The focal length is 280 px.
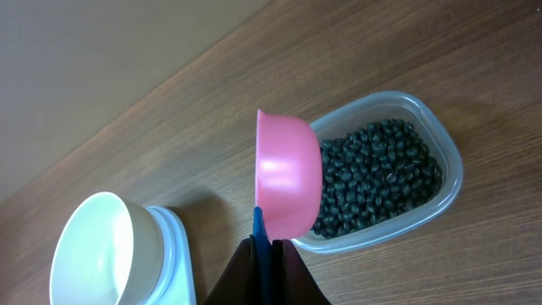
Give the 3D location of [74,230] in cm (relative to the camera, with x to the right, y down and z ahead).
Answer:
(-27.7, 11.3, 38.9)

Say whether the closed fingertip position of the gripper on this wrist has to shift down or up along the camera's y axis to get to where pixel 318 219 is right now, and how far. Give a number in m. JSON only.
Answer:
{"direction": "down", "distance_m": 0.031}

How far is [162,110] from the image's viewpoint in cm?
52.7

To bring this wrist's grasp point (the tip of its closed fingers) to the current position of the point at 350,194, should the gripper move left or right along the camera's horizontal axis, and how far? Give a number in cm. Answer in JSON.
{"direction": "right", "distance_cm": 7.5}

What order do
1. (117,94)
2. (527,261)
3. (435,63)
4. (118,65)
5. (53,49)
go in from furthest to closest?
(117,94) → (118,65) → (53,49) → (435,63) → (527,261)

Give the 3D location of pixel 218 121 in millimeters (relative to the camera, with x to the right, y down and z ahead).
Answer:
(-79, -49, 442)

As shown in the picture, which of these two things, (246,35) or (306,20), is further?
(246,35)

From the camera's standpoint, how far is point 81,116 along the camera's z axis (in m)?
0.578

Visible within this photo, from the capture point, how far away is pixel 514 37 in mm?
273

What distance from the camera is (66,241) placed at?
0.384 meters

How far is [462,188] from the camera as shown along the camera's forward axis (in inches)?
10.10

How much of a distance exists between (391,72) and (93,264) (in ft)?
1.599

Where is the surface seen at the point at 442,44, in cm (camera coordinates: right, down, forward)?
(19.6, -12.1, 30.5)

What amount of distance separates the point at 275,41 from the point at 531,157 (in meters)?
0.344

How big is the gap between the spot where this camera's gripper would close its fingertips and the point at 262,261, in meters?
0.015

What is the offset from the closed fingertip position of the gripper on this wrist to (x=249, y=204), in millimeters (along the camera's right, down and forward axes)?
(-25, 36, 274)

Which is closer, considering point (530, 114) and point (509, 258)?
point (509, 258)

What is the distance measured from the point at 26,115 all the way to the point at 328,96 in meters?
0.587

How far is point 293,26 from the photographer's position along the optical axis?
1.389 feet

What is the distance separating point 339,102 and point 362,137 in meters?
0.091

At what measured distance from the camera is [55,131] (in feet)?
1.958

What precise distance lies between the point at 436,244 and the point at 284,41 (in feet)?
1.093

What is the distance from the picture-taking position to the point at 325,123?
0.266 metres

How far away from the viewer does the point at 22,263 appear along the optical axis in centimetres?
62.1

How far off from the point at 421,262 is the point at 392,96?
0.157 meters

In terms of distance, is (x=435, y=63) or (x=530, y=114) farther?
(x=435, y=63)

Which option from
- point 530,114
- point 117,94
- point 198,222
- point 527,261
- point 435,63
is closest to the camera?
point 527,261
